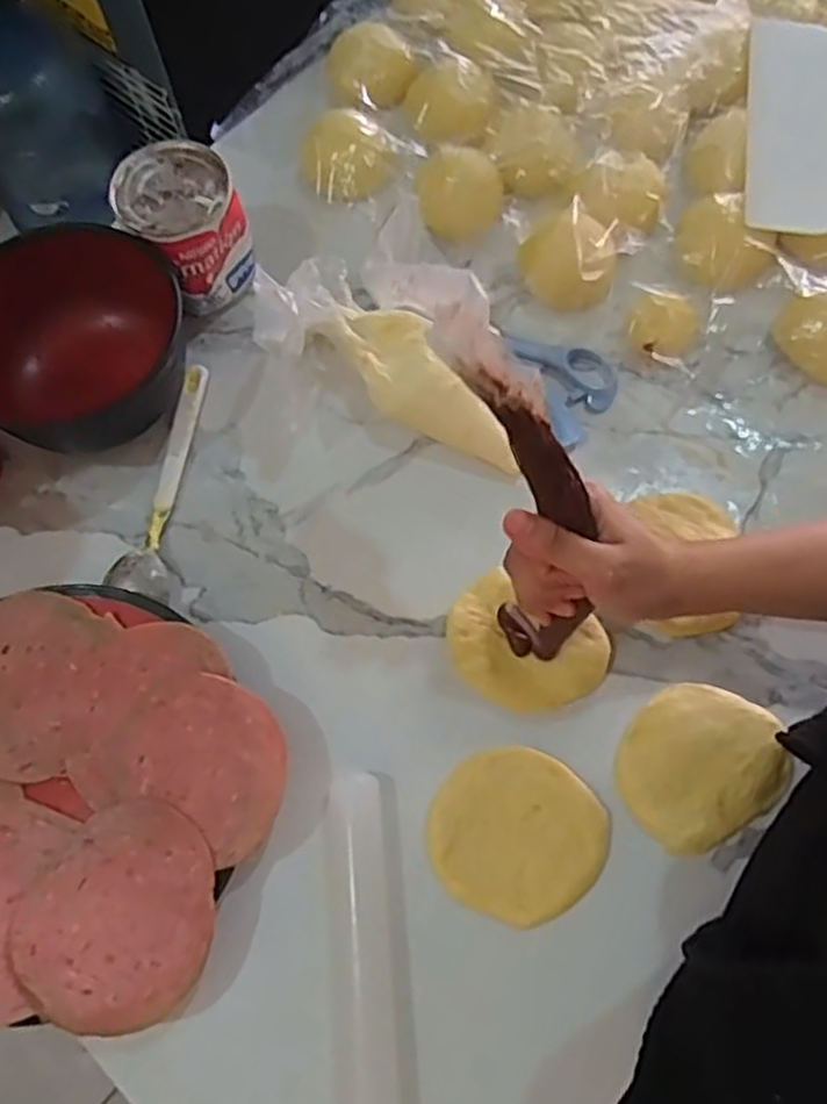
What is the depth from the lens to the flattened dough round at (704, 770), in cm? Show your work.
Opposite edges: (614, 769), (793, 769)
True size across the line of sight ≈ 9.7 cm
Size in pixels = 793 - 614 = 179 px
Focal length ≈ 810 px
Depth = focal length · true size / size in pixels = 810 · 9.7 / 179 = 43.9 cm
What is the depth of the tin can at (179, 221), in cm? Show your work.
Opposite edges: (130, 153), (246, 290)
True size across the line of sight ≈ 11.7 cm
Size in pixels = √((246 - 130)² + (290 - 153)²) = 180 px
Depth = focal length · true size / size in pixels = 810 · 11.7 / 180 = 52.6 cm
